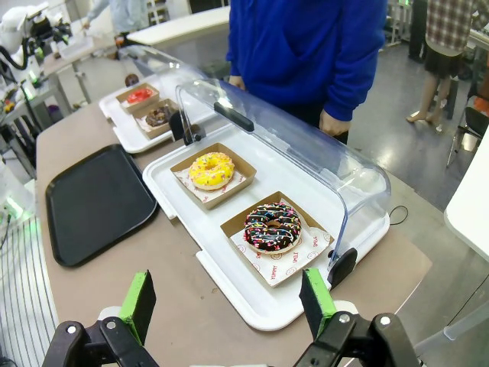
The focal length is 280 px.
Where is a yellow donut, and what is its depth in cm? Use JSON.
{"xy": [212, 170], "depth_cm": 55.5}
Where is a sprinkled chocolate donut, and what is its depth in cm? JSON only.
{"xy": [272, 225], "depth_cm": 44.2}
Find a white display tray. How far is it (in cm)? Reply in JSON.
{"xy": [267, 307], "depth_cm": 38.4}
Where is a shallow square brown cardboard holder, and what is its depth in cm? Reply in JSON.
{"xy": [243, 167], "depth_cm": 56.3}
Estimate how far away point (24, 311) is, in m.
0.505
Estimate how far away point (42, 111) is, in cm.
187.5
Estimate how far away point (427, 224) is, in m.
1.324
